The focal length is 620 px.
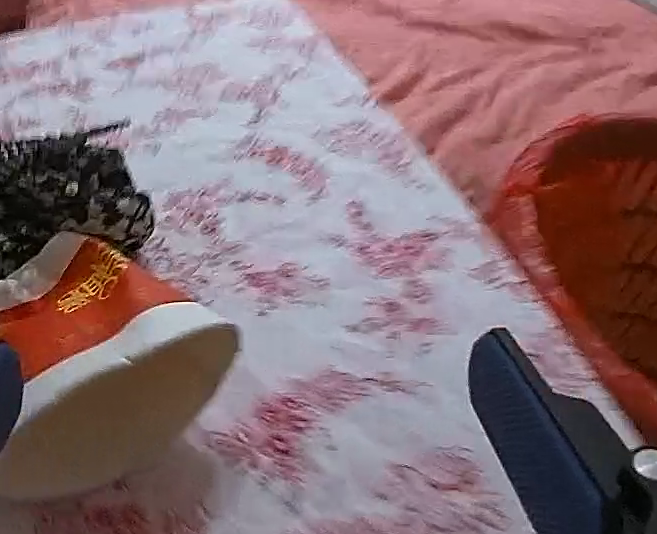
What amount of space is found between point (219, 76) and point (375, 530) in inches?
12.92

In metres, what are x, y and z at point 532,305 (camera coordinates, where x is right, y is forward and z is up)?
(0.087, 0.254, -0.018)

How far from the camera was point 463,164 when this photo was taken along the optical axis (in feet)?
2.584

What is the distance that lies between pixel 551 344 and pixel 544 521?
16.2cm

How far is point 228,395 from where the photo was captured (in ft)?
0.719

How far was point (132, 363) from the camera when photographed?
0.567 feet

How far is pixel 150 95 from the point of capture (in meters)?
0.389

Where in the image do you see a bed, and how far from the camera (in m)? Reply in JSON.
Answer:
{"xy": [431, 4], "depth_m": 1.267}

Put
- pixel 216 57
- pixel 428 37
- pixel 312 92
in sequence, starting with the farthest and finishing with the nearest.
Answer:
pixel 428 37 > pixel 216 57 > pixel 312 92

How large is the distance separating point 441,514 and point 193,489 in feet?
0.262

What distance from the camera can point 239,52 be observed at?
0.442 metres

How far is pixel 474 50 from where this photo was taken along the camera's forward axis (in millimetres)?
1078

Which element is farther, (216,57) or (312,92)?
(216,57)

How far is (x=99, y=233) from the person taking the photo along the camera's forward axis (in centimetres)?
23.0

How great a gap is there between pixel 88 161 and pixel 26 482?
0.136m

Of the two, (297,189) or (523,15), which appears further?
(523,15)

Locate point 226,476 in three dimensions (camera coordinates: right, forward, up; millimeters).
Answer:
(-32, 195, -70)

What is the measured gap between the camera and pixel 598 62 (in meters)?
1.034
